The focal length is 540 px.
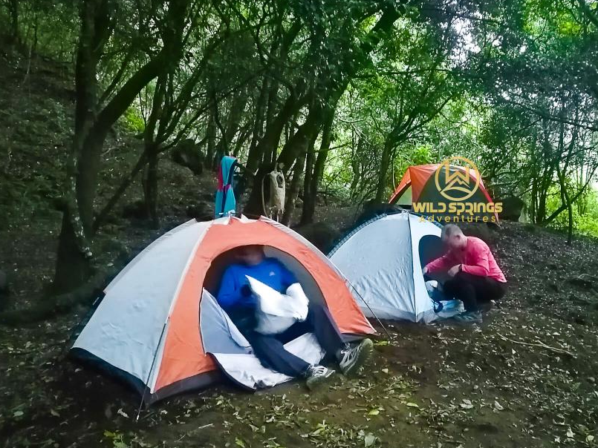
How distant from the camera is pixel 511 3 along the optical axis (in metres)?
6.49

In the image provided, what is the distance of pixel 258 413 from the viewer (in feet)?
11.8

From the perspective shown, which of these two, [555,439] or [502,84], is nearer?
[555,439]

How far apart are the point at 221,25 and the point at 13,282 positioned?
3630 mm

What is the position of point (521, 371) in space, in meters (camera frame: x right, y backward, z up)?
(1.80, -4.30, -1.20)

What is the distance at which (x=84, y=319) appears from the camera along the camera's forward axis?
4.37 metres

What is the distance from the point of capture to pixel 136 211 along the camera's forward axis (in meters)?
8.60

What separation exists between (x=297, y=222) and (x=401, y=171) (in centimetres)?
518

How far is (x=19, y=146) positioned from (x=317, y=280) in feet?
24.3

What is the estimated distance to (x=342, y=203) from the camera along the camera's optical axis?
12353 mm

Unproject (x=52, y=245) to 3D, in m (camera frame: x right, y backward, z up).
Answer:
(-3.24, -7.29, -0.28)

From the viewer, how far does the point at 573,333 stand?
5.21 m

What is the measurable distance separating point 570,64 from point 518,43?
3.48 ft

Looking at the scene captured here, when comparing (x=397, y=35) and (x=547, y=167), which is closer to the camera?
(x=397, y=35)

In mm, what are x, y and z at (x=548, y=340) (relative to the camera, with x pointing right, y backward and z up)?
(2345, -4974, -1091)

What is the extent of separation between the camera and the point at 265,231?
4.52 meters

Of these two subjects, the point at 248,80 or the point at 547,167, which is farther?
the point at 547,167

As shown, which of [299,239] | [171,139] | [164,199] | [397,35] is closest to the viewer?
[299,239]

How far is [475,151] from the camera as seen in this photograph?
455 inches

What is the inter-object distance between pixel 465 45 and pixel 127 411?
19.5 ft

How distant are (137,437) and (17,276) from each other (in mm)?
3537

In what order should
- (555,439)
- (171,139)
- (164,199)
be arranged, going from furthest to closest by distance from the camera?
(171,139) > (164,199) > (555,439)

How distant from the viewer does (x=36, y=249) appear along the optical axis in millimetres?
7079
